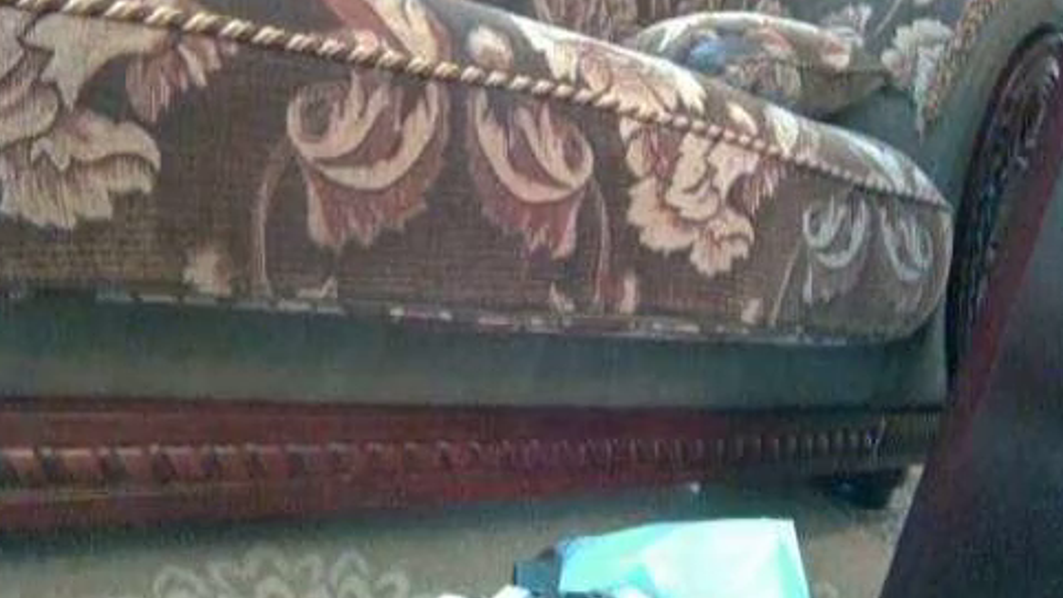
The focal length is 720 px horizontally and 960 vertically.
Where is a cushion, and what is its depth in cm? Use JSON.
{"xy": [810, 69], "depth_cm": 108.4}
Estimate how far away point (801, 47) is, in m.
1.080
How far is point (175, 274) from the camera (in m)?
0.532
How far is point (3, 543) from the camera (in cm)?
67.1
